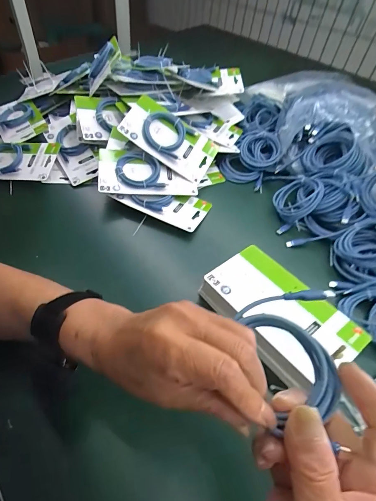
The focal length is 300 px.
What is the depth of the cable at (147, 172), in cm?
55.5
